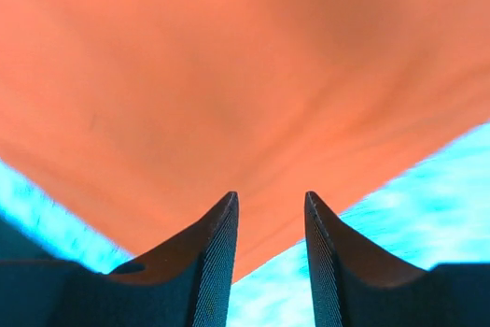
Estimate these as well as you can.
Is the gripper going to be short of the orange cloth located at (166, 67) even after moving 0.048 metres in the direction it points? yes
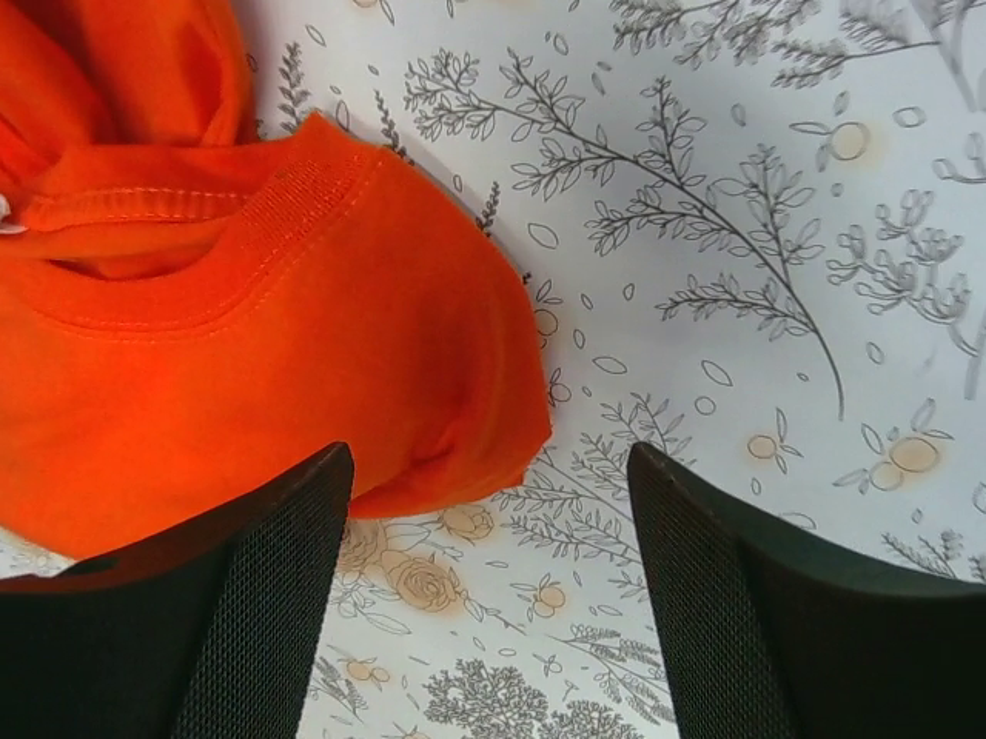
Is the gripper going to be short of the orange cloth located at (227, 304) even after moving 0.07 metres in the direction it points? no
